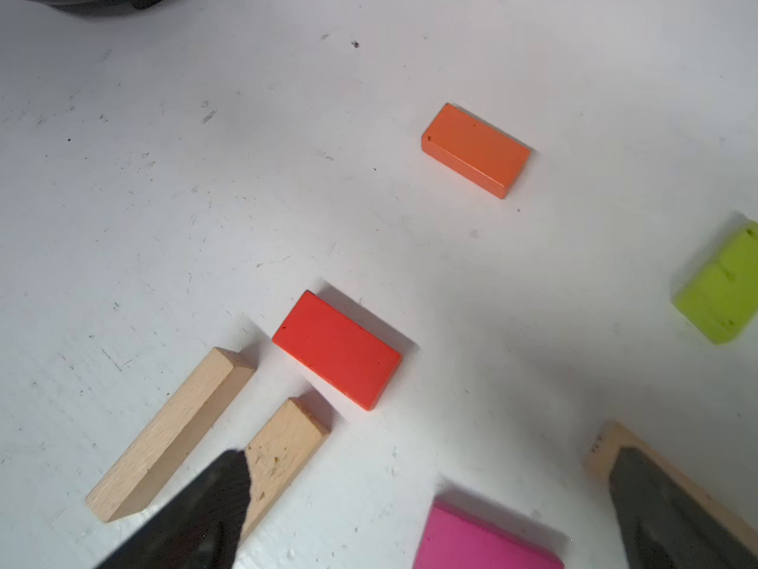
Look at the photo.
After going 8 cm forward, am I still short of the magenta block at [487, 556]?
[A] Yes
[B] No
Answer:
[B]
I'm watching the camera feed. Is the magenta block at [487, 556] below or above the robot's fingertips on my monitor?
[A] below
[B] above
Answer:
[A]
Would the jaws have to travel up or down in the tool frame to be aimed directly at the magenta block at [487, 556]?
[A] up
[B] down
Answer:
[B]
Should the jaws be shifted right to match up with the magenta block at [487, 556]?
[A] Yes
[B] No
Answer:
[A]
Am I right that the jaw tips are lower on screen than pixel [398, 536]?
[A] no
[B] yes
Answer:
[A]
